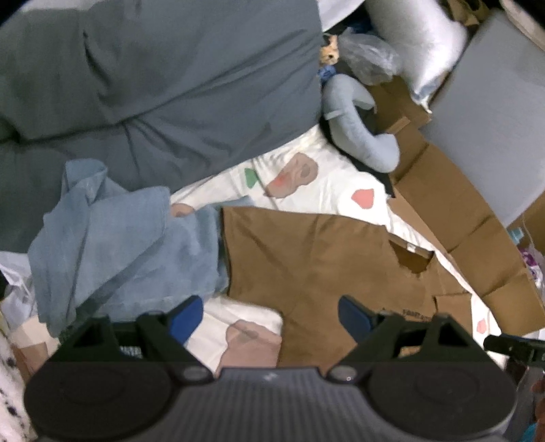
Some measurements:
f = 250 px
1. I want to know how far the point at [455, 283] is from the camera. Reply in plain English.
From the lens, the point at [455, 283] is about 22.4 inches away.
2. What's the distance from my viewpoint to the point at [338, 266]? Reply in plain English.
The distance between the camera and the point at [338, 266] comes out to 19.0 inches.
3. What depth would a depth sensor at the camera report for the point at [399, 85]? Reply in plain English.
Measured from the camera, the point at [399, 85] is 21.6 inches away.
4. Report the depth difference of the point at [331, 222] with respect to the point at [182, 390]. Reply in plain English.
Relative to the camera, the point at [331, 222] is deeper than the point at [182, 390] by 18.2 inches.
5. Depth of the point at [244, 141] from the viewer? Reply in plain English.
From where the picture was taken, the point at [244, 141] is about 18.6 inches away.
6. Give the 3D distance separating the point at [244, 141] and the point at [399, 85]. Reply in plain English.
The vector from the point at [244, 141] to the point at [399, 85] has a length of 19.4 inches.
